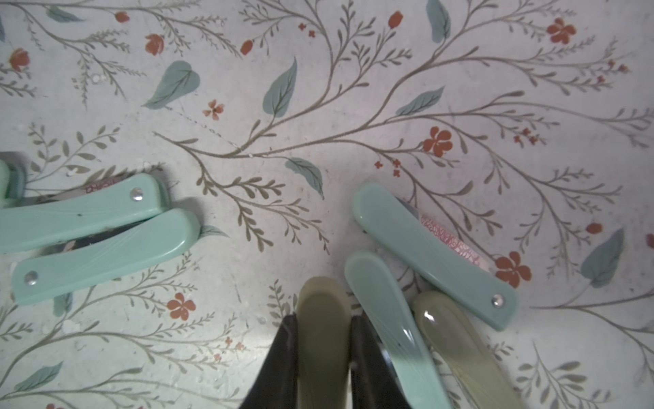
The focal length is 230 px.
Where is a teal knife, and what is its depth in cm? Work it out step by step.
Pixel: (482, 293)
Endpoints: (354, 194), (512, 317)
Apparent size = √((512 - 354)² + (317 - 194)²) = 200 px
Physical size ≈ 10.0 cm
Depth = focal length × physical size / apparent size = 230 × 10.0 / 200 = 11.5 cm
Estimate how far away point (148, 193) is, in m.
0.121
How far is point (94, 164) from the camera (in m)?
0.130
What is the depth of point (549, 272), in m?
0.126
